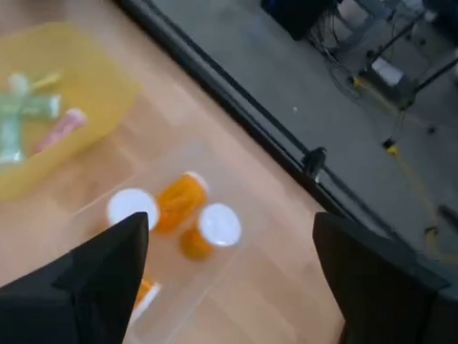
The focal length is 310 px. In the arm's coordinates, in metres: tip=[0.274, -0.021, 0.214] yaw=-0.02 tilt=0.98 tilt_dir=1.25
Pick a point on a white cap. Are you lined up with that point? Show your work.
White cap: pixel (132, 201)
Where the gripper would land if lowered vertically: (119, 311)
Gap right in the image ≈ -0.013 m (measured parallel to the ground, though from here the point appears right of the landing spot)
Gap up in the image ≈ 0.084 m
Image right, in the arm's axes = (cos(yaw), sin(yaw)) = (cos(-0.02), sin(-0.02)) = (1.000, -0.020)
Image up, in the arm's axes = (-sin(yaw), cos(yaw)) = (0.020, 1.000)
Move = gap right * image right + gap up * image up = -0.013 * (1.000, -0.020) + 0.084 * (0.020, 1.000) = (-0.011, 0.084) m
Target = tip + move = (0.274, -0.021) + (-0.011, 0.084) = (0.263, 0.063) m
Distance to move = sqrt((-0.011)^2 + 0.084^2) = 0.085 m
Lined up (within 0.02 m)? 0.085 >= 0.02, so no
